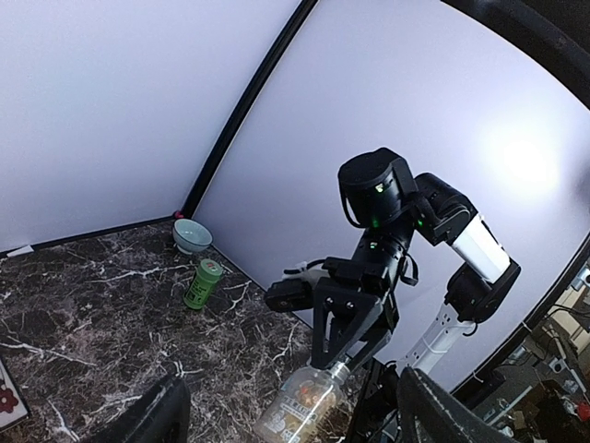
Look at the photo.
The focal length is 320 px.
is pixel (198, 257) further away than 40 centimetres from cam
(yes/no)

Yes

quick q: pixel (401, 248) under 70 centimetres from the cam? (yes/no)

Yes

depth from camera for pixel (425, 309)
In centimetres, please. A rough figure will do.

About 79 centimetres.

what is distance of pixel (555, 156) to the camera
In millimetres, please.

Roughly 591 millimetres.

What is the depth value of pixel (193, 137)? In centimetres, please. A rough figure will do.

Somewhere near 81 centimetres.

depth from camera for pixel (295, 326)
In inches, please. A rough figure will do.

Depth: 31 inches.

